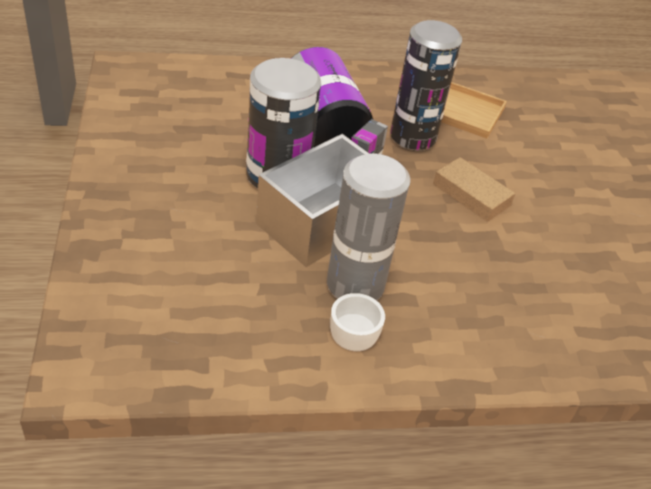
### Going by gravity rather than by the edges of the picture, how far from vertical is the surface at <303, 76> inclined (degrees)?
90°

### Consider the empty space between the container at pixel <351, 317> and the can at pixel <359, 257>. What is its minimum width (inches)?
0.2 inches

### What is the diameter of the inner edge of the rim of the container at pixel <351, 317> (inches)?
1.5 inches

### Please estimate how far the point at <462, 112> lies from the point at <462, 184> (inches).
6.1 inches

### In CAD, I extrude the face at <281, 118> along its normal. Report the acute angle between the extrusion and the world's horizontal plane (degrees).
0°

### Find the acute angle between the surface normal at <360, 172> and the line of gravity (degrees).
0°

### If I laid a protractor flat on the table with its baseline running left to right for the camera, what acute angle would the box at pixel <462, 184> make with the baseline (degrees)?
46°

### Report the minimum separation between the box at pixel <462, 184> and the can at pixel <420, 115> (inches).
1.6 inches

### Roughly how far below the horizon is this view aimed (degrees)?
44°

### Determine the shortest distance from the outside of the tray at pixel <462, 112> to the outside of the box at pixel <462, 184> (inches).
2.9 inches

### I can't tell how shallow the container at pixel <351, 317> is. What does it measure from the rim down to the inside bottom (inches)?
0.8 inches

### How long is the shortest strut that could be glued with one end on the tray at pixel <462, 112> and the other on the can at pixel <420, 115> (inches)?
0.9 inches

